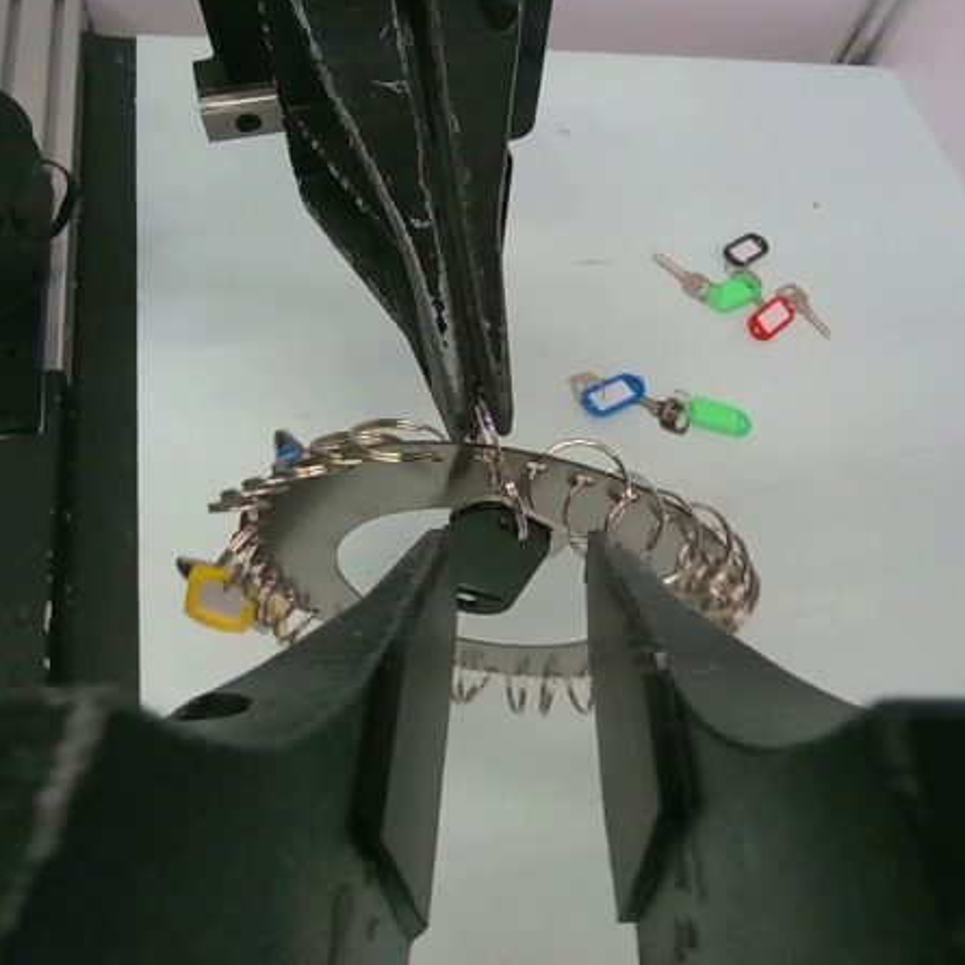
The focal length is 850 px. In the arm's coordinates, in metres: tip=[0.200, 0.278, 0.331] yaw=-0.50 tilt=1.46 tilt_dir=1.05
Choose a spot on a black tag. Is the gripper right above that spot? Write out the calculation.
Black tag: at (482, 541)
Spot straight below the gripper: (389, 831)
Error right in the picture ≈ -0.001 m
Error up in the picture ≈ 0.021 m
Picture right, in the arm's axes = (cos(yaw), sin(yaw)) = (cos(-0.50), sin(-0.50)) = (0.878, -0.479)
Picture up, in the arm's axes = (-sin(yaw), cos(yaw)) = (0.479, 0.878)
Move = error right × picture right + error up × picture up = -0.001 × (0.878, -0.479) + 0.021 × (0.479, 0.878) = (0.009, 0.019) m
New position = tip + move = (0.200, 0.278) + (0.009, 0.019) = (0.209, 0.297) m
Distance to move = √(0.009² + 0.019²) = 0.021 m
Lined up (within 0.02 m)? 0.021 ≥ 0.02, so no
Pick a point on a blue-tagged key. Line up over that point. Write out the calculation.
Blue-tagged key: at (621, 391)
Spot straight below the gripper: (389, 831)
Error right in the picture ≈ 0.127 m
Error up in the picture ≈ 0.274 m
Picture right, in the arm's axes = (cos(yaw), sin(yaw)) = (cos(-0.50), sin(-0.50)) = (0.878, -0.479)
Picture up, in the arm's axes = (-sin(yaw), cos(yaw)) = (0.479, 0.878)
Move = error right × picture right + error up × picture up = 0.127 × (0.878, -0.479) + 0.274 × (0.479, 0.878) = (0.243, 0.180) m
New position = tip + move = (0.200, 0.278) + (0.243, 0.180) = (0.443, 0.458) m
Distance to move = √(0.243² + 0.180²) = 0.302 m
Lined up already (within 0.02 m)? 0.302 ≥ 0.02, so no
